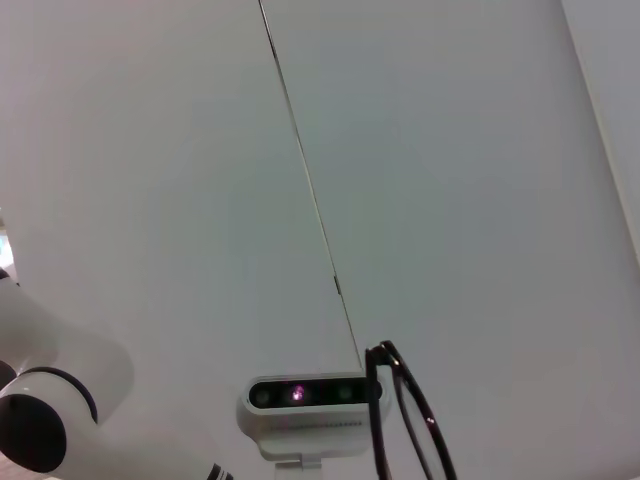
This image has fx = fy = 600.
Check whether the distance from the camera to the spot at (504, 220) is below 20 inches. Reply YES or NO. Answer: NO
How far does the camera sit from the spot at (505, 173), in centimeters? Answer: The spot at (505, 173) sits about 81.1 centimeters away.
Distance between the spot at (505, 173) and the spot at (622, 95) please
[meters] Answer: Around 0.170 meters, point to point.
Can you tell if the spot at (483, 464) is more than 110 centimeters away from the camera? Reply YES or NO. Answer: NO
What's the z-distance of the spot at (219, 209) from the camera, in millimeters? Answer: About 801 millimeters.
